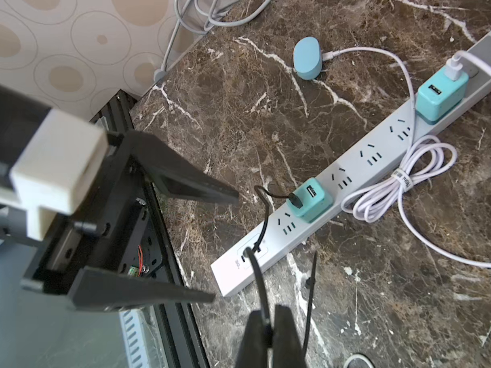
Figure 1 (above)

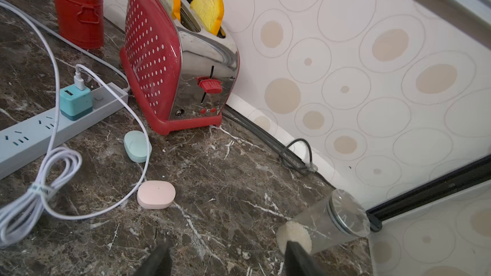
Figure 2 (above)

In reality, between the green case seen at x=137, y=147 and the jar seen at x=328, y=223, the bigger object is the jar.
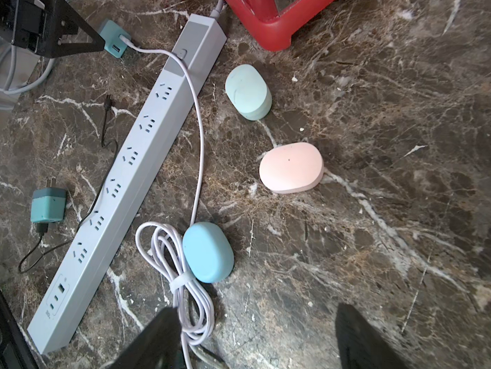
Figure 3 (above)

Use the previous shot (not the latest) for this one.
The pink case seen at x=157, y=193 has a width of 0.06 metres.
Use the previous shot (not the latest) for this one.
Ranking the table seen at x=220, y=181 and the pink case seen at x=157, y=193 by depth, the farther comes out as the table.
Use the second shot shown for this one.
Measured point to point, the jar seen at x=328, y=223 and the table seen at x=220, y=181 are 0.21 metres apart.
